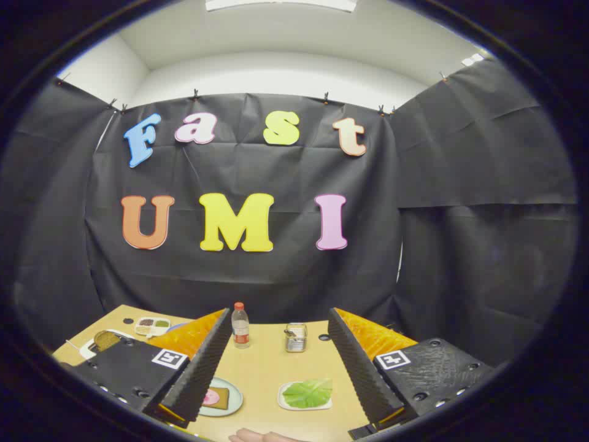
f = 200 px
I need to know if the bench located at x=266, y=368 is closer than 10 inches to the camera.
No.
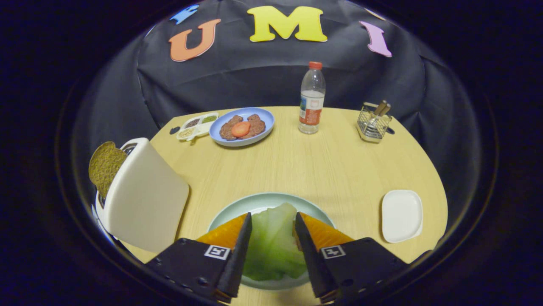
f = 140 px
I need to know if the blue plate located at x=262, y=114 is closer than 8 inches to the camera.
No.
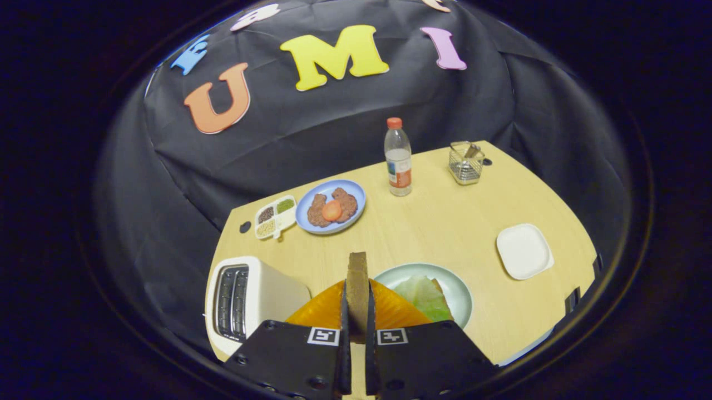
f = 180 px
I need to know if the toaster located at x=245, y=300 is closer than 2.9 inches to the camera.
No.
